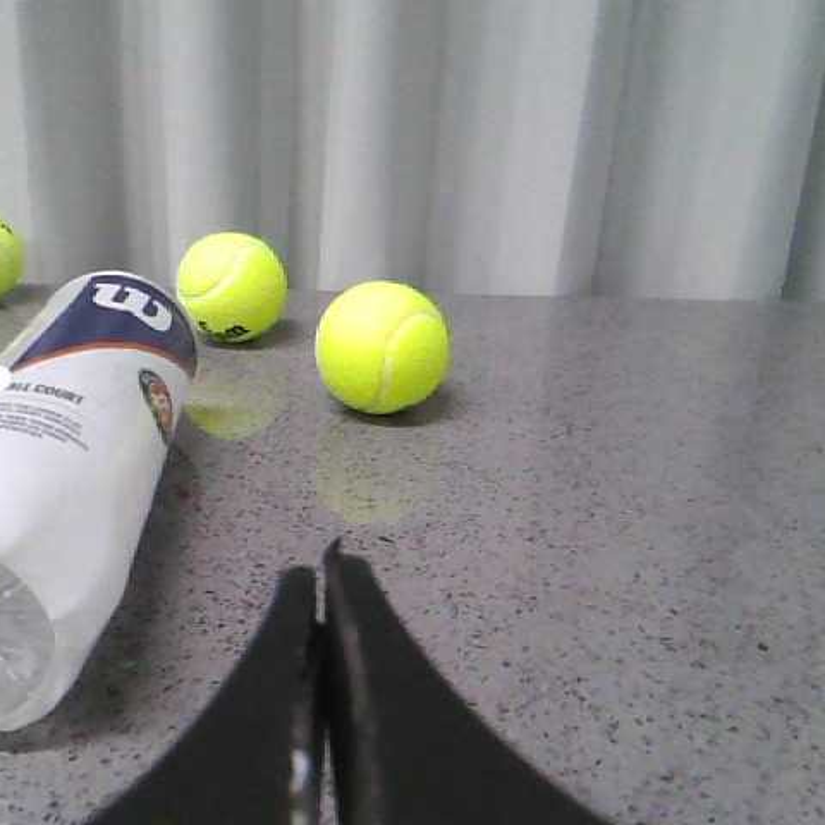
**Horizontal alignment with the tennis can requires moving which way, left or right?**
Left.

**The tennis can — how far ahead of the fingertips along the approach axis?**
94 mm.

